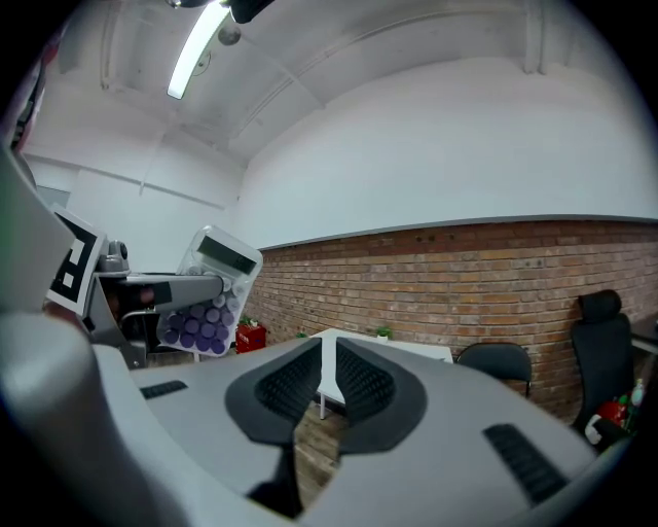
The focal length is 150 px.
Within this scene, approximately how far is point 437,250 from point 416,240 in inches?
5.34

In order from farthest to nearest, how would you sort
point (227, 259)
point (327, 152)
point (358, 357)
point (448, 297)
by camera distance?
point (327, 152), point (448, 297), point (227, 259), point (358, 357)

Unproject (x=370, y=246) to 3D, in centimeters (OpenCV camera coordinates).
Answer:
(27.9, -10.1, 103.1)

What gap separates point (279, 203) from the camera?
4.856ft

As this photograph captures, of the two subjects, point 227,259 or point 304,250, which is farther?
point 304,250

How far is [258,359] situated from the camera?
0.235 feet

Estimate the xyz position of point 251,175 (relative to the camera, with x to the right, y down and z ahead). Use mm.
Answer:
(-1201, -1321, 2063)

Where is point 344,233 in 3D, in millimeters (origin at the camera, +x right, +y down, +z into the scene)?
(100, -184, 993)

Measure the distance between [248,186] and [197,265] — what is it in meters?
2.460

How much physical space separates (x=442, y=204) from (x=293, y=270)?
1.252 m

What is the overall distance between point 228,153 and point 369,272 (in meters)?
2.853

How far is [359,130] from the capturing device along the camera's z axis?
1036 millimetres

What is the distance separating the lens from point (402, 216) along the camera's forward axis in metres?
0.793

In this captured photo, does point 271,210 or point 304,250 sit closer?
point 304,250

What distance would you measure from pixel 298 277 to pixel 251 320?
82.9cm

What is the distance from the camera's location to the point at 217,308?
157 millimetres

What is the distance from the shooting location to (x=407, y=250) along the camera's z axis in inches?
34.91

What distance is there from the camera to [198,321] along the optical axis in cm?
14.0

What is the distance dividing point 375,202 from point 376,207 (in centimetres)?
3.7

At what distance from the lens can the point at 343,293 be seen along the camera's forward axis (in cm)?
109.6

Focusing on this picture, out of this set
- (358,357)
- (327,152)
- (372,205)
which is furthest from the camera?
(327,152)

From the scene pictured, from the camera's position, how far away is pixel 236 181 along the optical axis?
217.5cm
